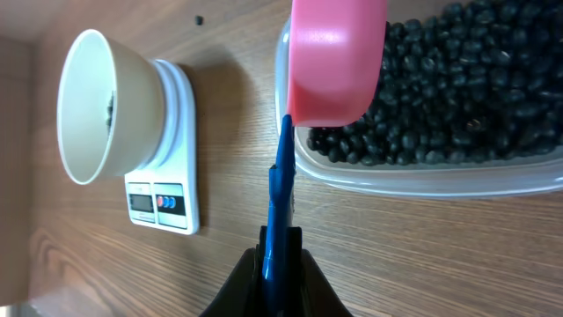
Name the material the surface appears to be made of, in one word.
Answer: Wood
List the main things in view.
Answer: White bowl, white scale, pink scoop with blue handle, clear container of black pellets
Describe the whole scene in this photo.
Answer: A dark gripper holds a blue handle attached to a pink scoop or cup, above a wooden surface. To the right is a clear container filled with small black pellets or beans. To the left, a white bowl sits on a small white kitchen scale with a display and buttons.
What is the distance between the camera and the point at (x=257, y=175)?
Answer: Approx. 28.9 cm
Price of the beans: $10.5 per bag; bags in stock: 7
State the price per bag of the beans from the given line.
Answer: The beans cost $10.5 per bag.
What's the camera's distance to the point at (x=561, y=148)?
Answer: Approx. 12.7 cm
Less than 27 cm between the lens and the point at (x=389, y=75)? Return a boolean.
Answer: True
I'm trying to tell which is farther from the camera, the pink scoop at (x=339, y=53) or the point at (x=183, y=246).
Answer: The point at (x=183, y=246)
